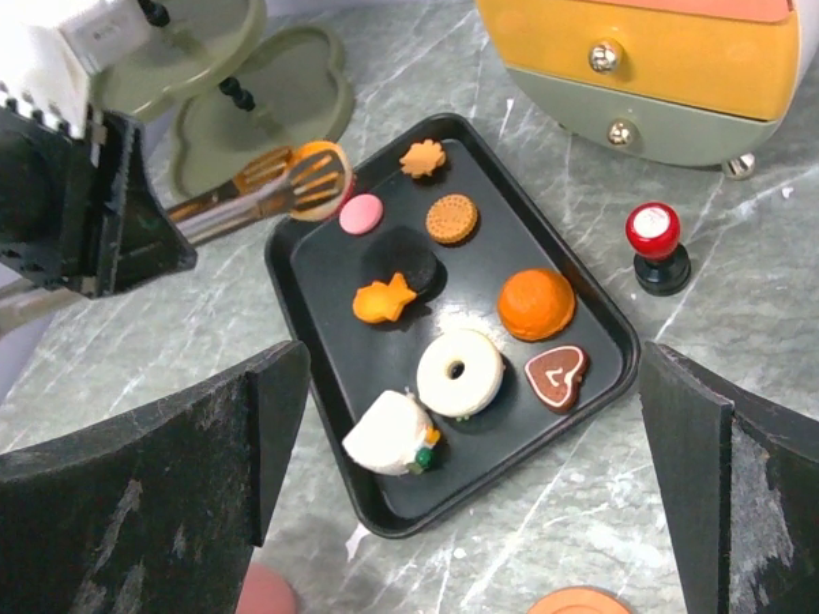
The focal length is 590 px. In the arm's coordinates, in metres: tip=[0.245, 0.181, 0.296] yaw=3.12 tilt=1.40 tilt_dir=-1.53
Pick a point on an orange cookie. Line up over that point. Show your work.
Orange cookie: pixel (453, 215)
Spot straight below the gripper: (636, 517)
Error right in the image ≈ -0.131 m
Error up in the image ≈ 0.261 m
Image right, in the arm's axes = (cos(yaw), sin(yaw)) = (cos(3.12), sin(3.12)) = (-1.000, 0.022)
Image up, in the arm's axes = (-sin(yaw), cos(yaw)) = (-0.022, -1.000)
Move = error right · image right + error up · image up = -0.131 · (-1.000, 0.022) + 0.261 · (-0.022, -1.000) = (0.125, -0.264) m
Goal = tip + move = (0.245, 0.181) + (0.125, -0.264) = (0.370, -0.083) m
Length of the move = √(0.125² + (-0.264)²) = 0.292 m
Lined up already (within 0.02 m)? 0.292 ≥ 0.02, so no
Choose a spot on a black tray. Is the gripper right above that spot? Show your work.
Black tray: pixel (365, 358)
Spot straight below the gripper: (636, 517)
Error right in the image ≈ -0.215 m
Error up in the image ≈ 0.140 m
Image right, in the arm's axes = (cos(yaw), sin(yaw)) = (cos(3.12), sin(3.12)) = (-1.000, 0.022)
Image up, in the arm's axes = (-sin(yaw), cos(yaw)) = (-0.022, -1.000)
Move = error right · image right + error up · image up = -0.215 · (-1.000, 0.022) + 0.140 · (-0.022, -1.000) = (0.212, -0.145) m
Goal = tip + move = (0.245, 0.181) + (0.212, -0.145) = (0.457, 0.036) m
Length of the move = √(0.212² + (-0.145)²) = 0.257 m
Lined up (within 0.02 m)? 0.257 ≥ 0.02, so no
